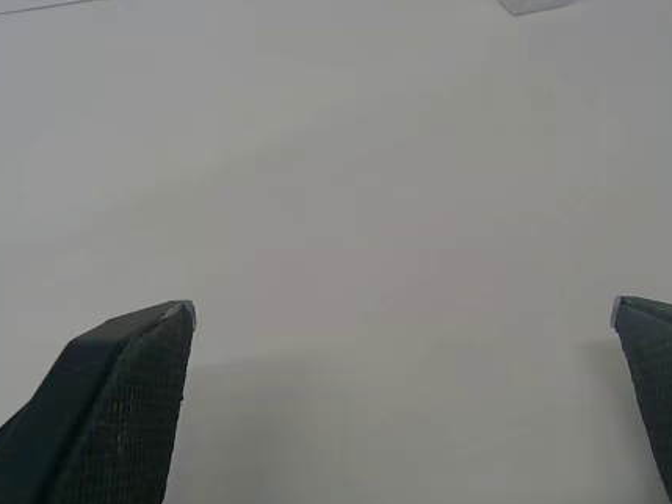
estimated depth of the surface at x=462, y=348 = 12.0 cm
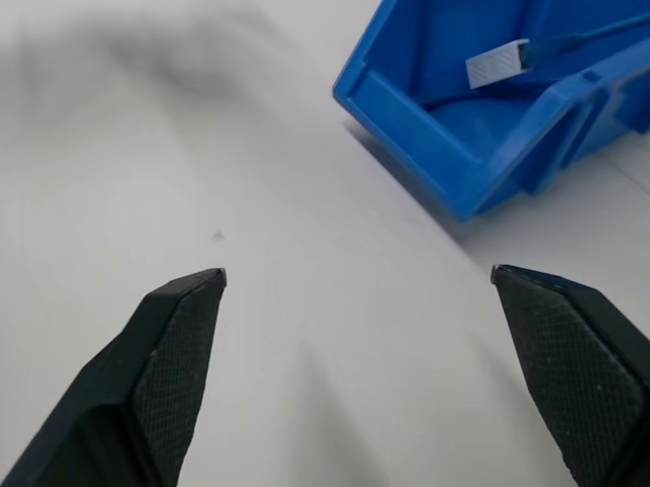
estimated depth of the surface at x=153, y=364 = 6.2 cm
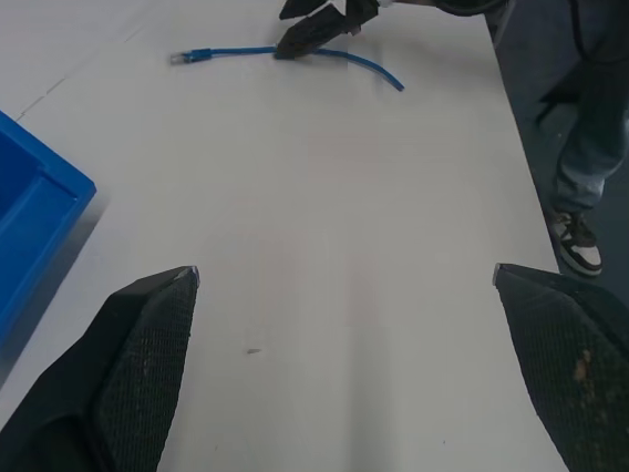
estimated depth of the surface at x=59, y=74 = 39.1 cm
